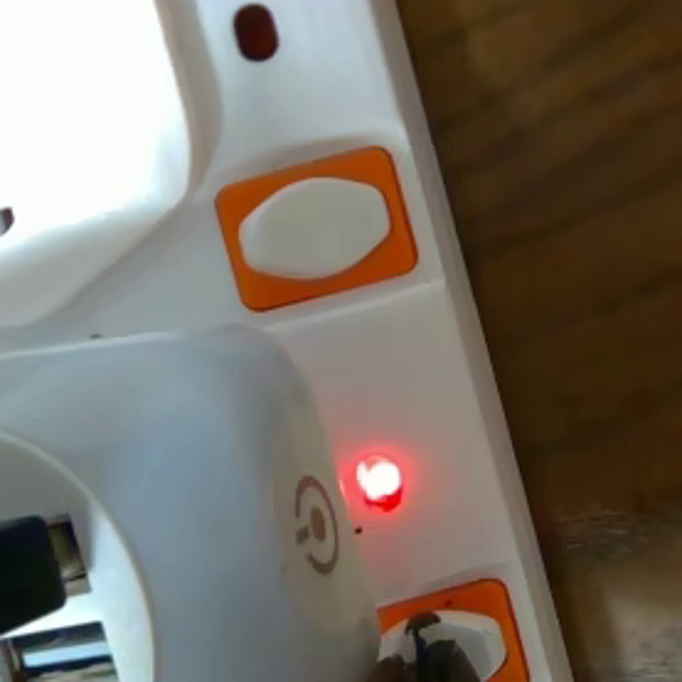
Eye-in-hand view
If the robot exchanged the positions of the orange switch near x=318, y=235 and the white adapter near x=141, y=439, would the white adapter appear on the left or right of the orange switch?
A. right
B. left
Answer: A
If this photo were rotated a full 360 degrees, would the orange switch end up to the left or right of the white adapter?
A. right
B. left
Answer: A
If a level laser beam moves upward across the image from its bottom, which of the orange switch or the white adapter does it cross first?
A. the white adapter
B. the orange switch
Answer: A
